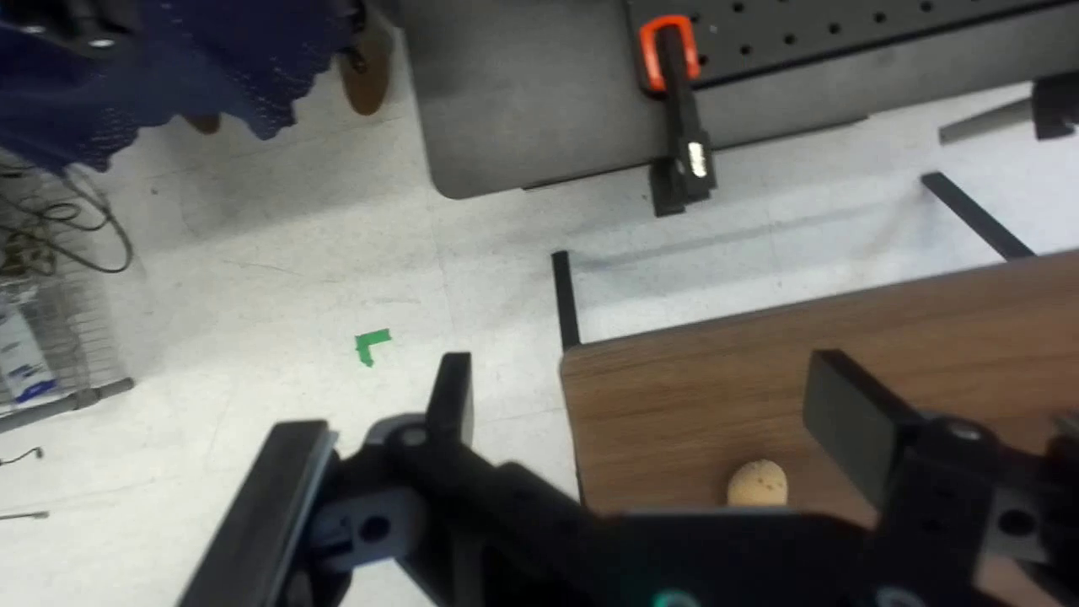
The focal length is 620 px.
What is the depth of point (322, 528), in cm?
10.1
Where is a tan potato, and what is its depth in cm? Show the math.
Position in the image: (759, 486)
Opposite edges: (728, 483), (787, 482)
Apparent size = sqrt((787 - 728)^2 + (483 - 482)^2) = 59 px
Actual size ≈ 4.1 cm
Distance = focal length * actual size / apparent size = 620 * 4.1 / 59 = 43.1 cm
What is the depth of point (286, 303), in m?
1.24
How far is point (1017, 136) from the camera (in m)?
1.07
